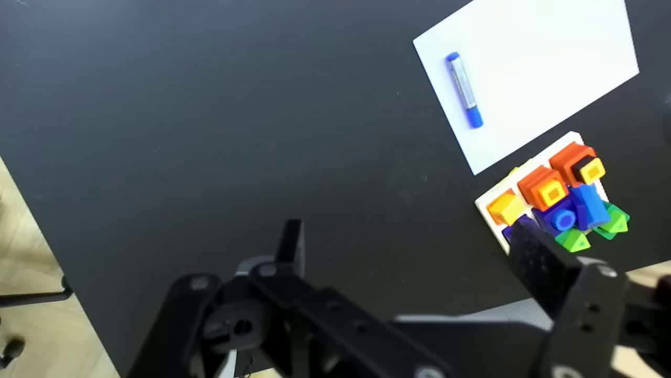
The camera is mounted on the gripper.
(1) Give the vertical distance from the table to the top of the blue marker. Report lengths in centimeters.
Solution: 2.3
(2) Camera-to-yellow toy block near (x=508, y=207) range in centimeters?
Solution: 67.1
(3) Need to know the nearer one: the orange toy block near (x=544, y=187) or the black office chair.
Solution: orange toy block
